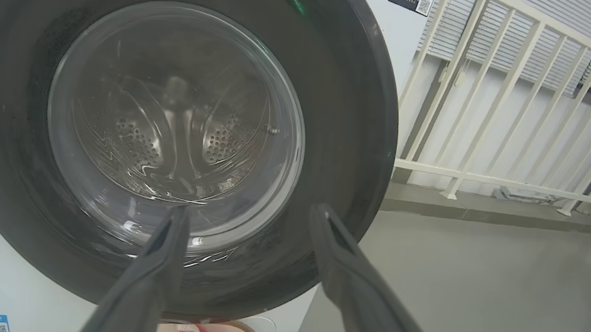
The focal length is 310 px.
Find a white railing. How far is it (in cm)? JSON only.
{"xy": [561, 172], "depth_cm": 173.7}
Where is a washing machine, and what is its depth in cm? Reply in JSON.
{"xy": [144, 78], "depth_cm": 38.6}
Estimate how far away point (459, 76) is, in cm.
139.5
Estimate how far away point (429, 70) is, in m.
1.365
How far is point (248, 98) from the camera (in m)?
0.415
